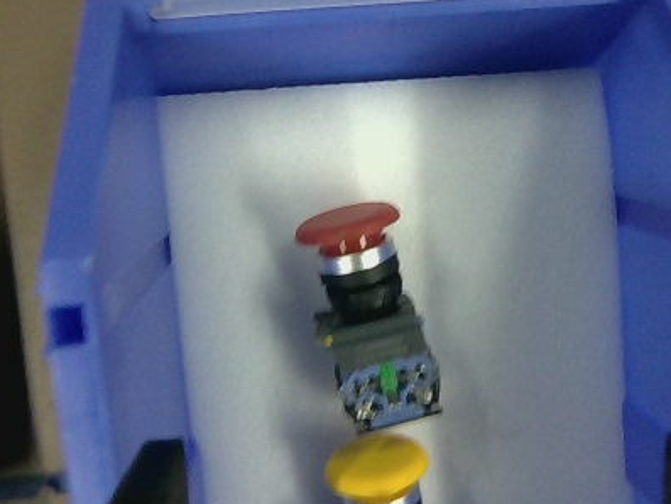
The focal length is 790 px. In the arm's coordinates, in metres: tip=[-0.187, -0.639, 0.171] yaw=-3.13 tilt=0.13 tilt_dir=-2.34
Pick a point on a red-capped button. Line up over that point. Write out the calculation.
Red-capped button: pixel (347, 230)
Where the gripper would land: (372, 342)
Error right in the image ≈ -0.008 m
Error up in the image ≈ 0.039 m
Image right, in the arm's axes = (cos(yaw), sin(yaw)) = (cos(-3.13), sin(-3.13)) = (-1.000, -0.012)
Image up, in the arm's axes = (-sin(yaw), cos(yaw)) = (0.012, -1.000)
Move = error right × image right + error up × image up = -0.008 × (-1.000, -0.012) + 0.039 × (0.012, -1.000) = (0.008, -0.039) m
New position = tip + move = (-0.187, -0.639) + (0.008, -0.039) = (-0.179, -0.678) m
Length of the move = √(0.008² + (-0.039)²) = 0.040 m
Lined up before the move (within 0.02 m)? 0.040 ≥ 0.02, so no
